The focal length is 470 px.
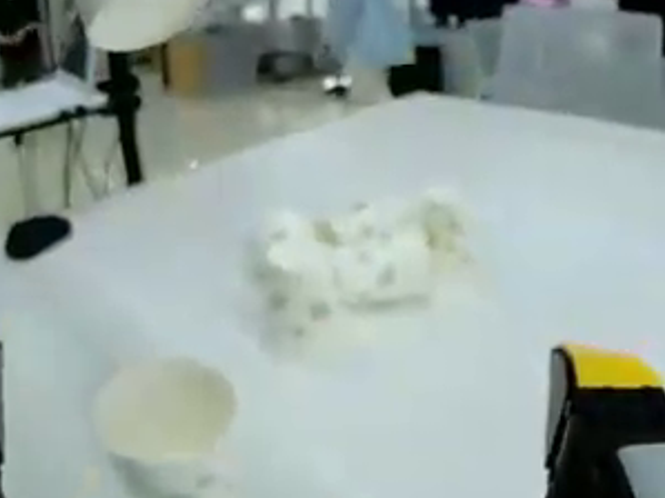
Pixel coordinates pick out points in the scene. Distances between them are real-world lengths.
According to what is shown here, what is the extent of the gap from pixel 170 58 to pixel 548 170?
4.898m

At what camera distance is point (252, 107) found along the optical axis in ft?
14.696

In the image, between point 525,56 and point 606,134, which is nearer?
point 606,134

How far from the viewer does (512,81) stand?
1.106m

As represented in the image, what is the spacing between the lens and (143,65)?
4834 mm

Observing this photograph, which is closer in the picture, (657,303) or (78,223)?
(657,303)

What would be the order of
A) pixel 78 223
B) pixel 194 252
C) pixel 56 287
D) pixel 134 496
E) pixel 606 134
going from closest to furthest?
1. pixel 134 496
2. pixel 56 287
3. pixel 194 252
4. pixel 78 223
5. pixel 606 134

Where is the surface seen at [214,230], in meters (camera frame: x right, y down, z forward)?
(-0.144, -0.021, 0.569)

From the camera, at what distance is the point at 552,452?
89mm

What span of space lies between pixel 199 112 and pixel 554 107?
3999mm

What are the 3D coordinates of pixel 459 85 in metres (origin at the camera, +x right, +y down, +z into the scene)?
(1.143, -1.375, 3.849)

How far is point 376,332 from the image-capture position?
1.301 ft

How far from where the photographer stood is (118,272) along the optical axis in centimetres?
47.5

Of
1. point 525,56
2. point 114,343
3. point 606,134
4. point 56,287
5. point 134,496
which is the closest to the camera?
point 134,496

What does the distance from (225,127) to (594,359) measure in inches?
159.96

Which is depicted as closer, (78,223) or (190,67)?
(78,223)

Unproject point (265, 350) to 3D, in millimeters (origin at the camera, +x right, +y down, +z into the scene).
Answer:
(-52, 84, 378)

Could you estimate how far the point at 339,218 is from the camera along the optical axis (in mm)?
467

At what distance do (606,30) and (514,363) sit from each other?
961mm

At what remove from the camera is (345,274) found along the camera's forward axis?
395 mm

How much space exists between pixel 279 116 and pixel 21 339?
3.977 m

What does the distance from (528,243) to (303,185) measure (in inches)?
13.27

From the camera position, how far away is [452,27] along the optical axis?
14.105 ft
